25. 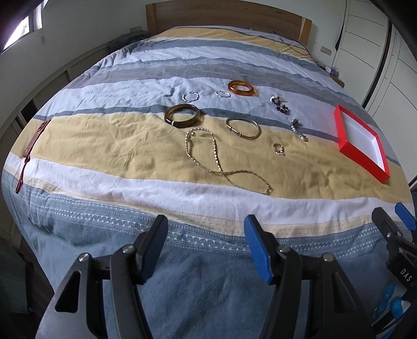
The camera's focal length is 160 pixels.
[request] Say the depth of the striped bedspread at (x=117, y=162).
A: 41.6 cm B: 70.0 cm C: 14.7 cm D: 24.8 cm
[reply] D: 24.8 cm
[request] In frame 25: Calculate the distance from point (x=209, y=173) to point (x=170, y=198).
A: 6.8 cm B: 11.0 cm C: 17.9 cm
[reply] A: 6.8 cm
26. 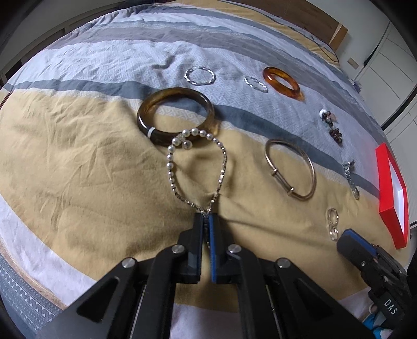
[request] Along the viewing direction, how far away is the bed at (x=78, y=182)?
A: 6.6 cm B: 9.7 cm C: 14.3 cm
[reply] B: 9.7 cm
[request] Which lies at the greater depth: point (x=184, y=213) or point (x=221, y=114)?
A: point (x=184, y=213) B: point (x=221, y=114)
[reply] B: point (x=221, y=114)
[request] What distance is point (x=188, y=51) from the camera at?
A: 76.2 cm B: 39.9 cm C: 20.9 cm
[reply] C: 20.9 cm
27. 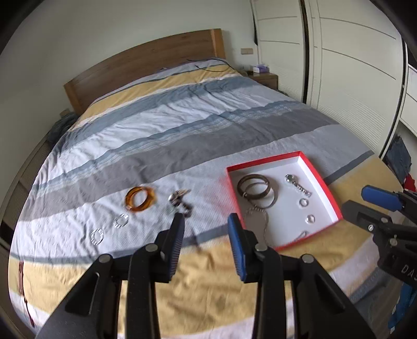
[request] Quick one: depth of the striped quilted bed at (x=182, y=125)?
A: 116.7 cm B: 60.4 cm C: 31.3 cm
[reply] B: 60.4 cm
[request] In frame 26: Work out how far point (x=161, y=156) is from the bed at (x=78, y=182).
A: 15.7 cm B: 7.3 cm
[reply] B: 7.3 cm
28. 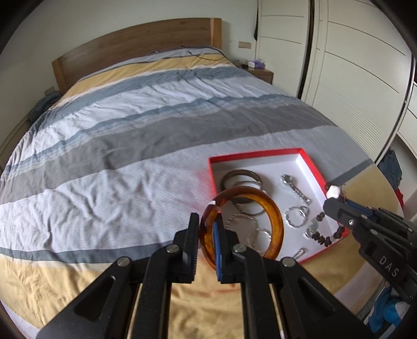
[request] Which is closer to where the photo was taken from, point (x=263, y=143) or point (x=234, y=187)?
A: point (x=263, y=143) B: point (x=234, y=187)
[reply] B: point (x=234, y=187)
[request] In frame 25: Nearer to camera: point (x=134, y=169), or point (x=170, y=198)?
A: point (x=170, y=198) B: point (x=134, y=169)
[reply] A: point (x=170, y=198)
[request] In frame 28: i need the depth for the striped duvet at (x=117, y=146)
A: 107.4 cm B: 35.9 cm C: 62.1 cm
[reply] B: 35.9 cm
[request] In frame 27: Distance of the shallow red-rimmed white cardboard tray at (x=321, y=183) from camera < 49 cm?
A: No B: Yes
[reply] B: Yes
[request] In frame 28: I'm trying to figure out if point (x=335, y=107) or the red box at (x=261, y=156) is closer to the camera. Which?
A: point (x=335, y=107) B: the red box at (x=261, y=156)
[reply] B: the red box at (x=261, y=156)
